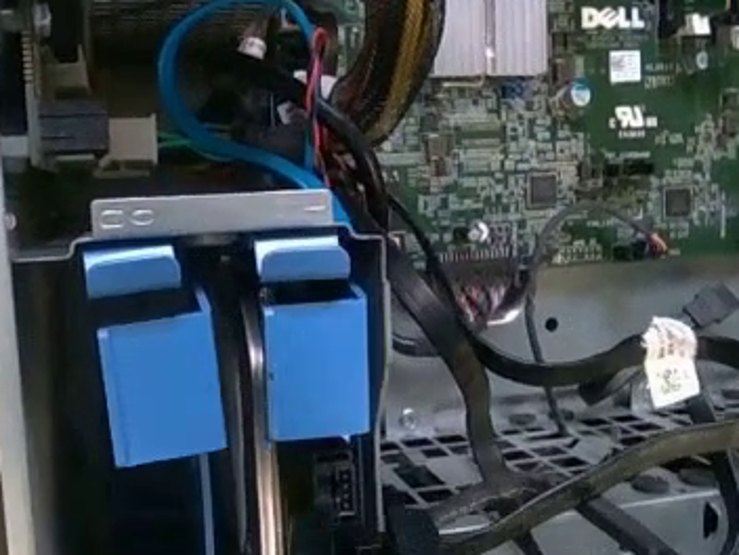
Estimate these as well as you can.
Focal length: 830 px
Q: What is the distance between the camera and the point at [649, 114], in mm? Leave out the unit.
A: 328
Q: Tell me how far it is between the point at [649, 114] and the point at [578, 366]. (in mm) Leave out the unit.
A: 101
Q: Is the point at [49, 11] farther from the camera than the point at [578, 366]?
A: no
Q: distance from camera to the point at [523, 450], in mm? Leave out the unit.
A: 298
